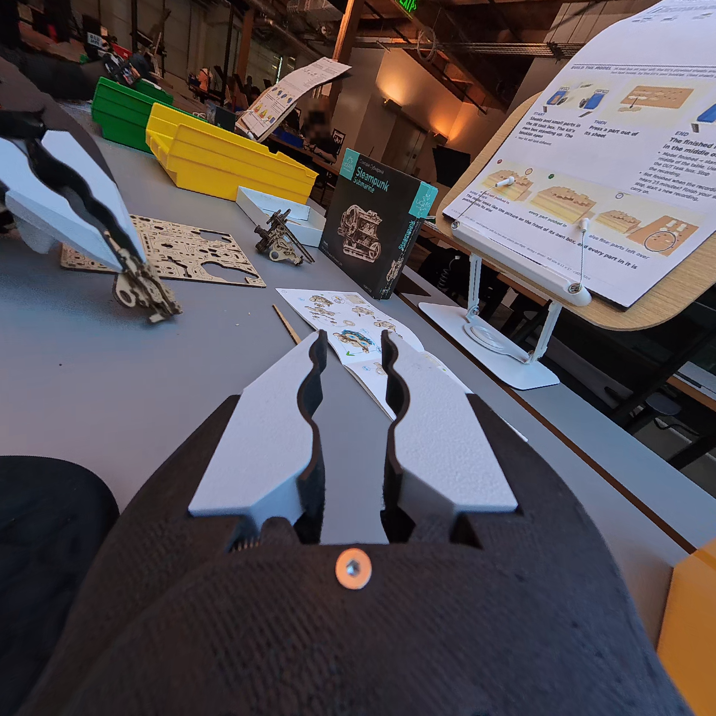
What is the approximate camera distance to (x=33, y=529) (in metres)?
0.109

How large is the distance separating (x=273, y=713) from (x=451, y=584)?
0.029 metres

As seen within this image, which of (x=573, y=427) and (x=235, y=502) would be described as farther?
(x=573, y=427)

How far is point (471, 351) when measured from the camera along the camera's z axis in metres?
0.442

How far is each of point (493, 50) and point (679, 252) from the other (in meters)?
6.055

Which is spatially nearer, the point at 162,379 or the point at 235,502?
the point at 235,502

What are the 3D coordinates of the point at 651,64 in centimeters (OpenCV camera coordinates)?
(33.8, -33.9, 35.0)

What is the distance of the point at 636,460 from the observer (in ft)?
1.213

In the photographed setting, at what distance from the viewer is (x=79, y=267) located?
0.860 feet

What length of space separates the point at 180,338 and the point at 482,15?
22.526ft

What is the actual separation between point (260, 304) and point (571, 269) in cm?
35.1

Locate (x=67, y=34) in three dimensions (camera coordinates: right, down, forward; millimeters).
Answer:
(-2553, -2834, 2651)

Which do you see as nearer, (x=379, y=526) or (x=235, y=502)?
(x=235, y=502)

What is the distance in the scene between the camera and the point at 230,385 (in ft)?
0.730

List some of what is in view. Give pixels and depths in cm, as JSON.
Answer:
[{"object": "gear assembly", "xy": [144, 288], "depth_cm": 22.7}]

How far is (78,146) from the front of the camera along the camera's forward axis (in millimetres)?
220

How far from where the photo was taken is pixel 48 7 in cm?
257.3

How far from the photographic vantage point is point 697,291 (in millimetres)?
280
